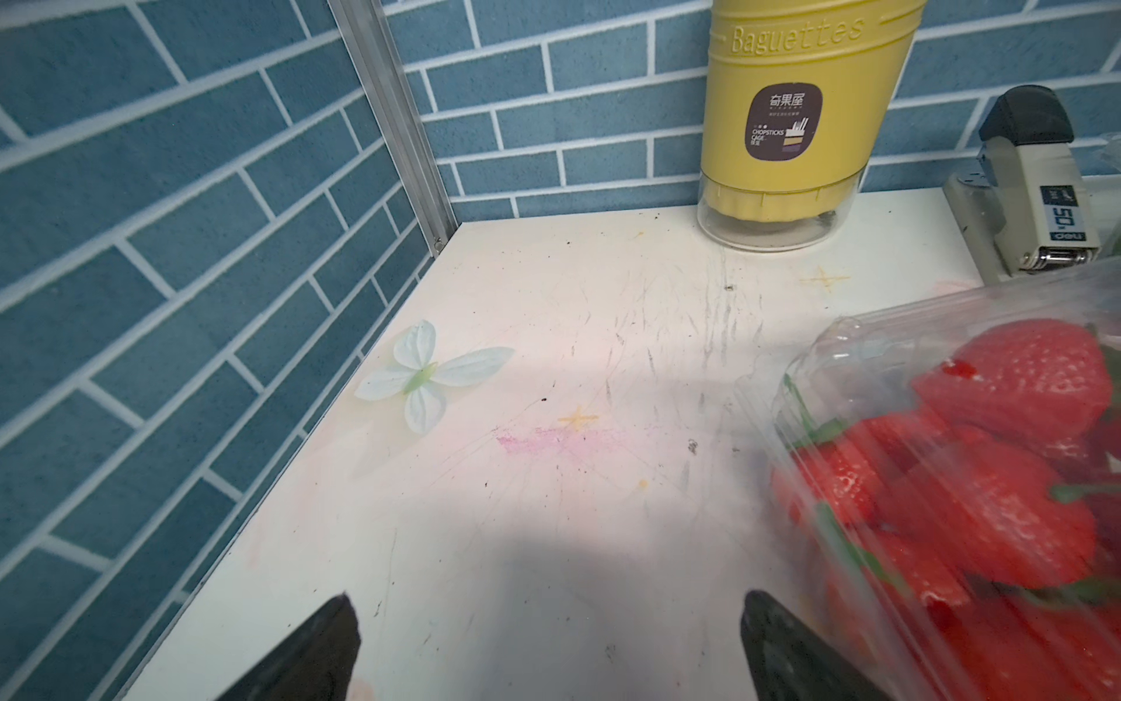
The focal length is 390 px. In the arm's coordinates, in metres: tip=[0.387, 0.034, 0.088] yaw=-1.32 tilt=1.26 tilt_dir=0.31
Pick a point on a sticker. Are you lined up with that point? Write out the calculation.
Sticker: at (784, 113)
Spot straight below the gripper: (580, 670)
Offset right in the picture ≈ 0.143 m
Offset up in the picture ≈ 0.232 m
Picture right, in the arm's axes = (cos(yaw), sin(yaw)) = (cos(-1.32), sin(-1.32)) = (0.248, -0.969)
Picture up, in the arm's axes = (-sin(yaw), cos(yaw)) = (0.969, 0.248)
Move = offset right × picture right + offset up × picture up = 0.143 × (0.248, -0.969) + 0.232 × (0.969, 0.248) = (0.260, -0.081) m
New position = tip + move = (0.387, 0.034) + (0.260, -0.081) = (0.647, -0.047) m
Length of the move = √(0.260² + (-0.081)²) = 0.272 m
Lined up (within 0.02 m)? 0.272 ≥ 0.02, so no
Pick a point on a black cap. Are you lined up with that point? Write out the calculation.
Black cap: at (1013, 120)
Spot straight below the gripper: (580, 670)
Offset right in the picture ≈ 0.286 m
Offset up in the picture ≈ 0.242 m
Picture right, in the arm's axes = (cos(yaw), sin(yaw)) = (cos(-1.32), sin(-1.32)) = (0.248, -0.969)
Picture up, in the arm's axes = (-sin(yaw), cos(yaw)) = (0.969, 0.248)
Move = offset right × picture right + offset up × picture up = 0.286 × (0.248, -0.969) + 0.242 × (0.969, 0.248) = (0.305, -0.217) m
New position = tip + move = (0.387, 0.034) + (0.305, -0.217) = (0.692, -0.183) m
Length of the move = √(0.305² + (-0.217)²) = 0.374 m
Lined up (within 0.02 m)? 0.374 ≥ 0.02, so no
